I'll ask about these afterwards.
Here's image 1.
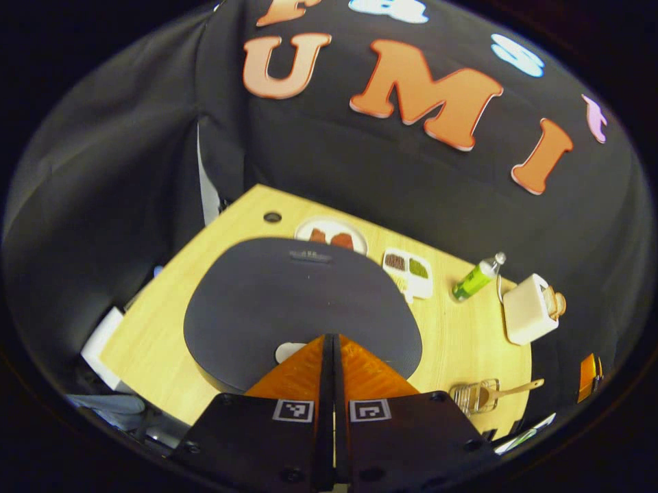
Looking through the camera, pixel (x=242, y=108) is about 23 in away.
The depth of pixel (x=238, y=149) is 30 in.
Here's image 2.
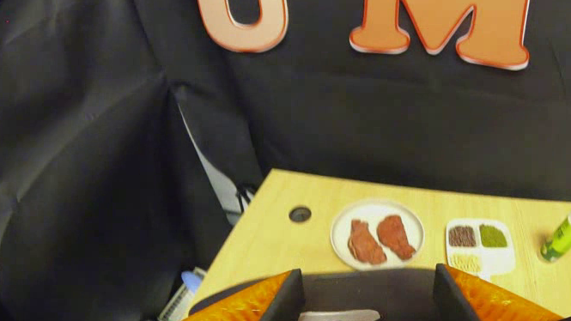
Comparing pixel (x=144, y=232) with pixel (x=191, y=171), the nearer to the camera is pixel (x=144, y=232).
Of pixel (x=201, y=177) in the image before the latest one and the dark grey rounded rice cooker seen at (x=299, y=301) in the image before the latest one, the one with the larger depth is pixel (x=201, y=177) in the image before the latest one.
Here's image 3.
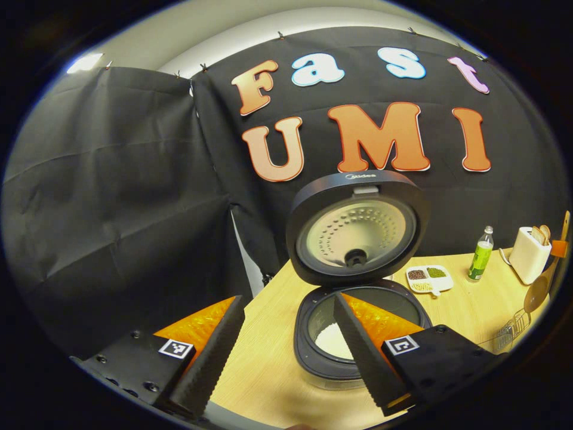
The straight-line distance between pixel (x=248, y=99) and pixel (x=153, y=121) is 19 in.
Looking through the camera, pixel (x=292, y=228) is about 11 in away.
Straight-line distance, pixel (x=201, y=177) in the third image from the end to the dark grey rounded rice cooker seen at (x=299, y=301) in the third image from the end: 42 in.
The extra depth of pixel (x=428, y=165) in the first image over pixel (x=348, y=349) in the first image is 15 in.
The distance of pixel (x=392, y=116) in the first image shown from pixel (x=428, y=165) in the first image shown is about 7 in.
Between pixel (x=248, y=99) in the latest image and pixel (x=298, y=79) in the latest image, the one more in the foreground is pixel (x=298, y=79) in the latest image.
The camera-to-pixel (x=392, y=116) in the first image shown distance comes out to 18 in.
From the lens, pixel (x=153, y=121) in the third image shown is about 24 in away.
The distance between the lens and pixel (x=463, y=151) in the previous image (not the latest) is 20 in.
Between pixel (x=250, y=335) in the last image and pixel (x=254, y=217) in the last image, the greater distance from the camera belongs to pixel (x=254, y=217) in the last image.
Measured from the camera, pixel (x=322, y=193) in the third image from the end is 28 in away.
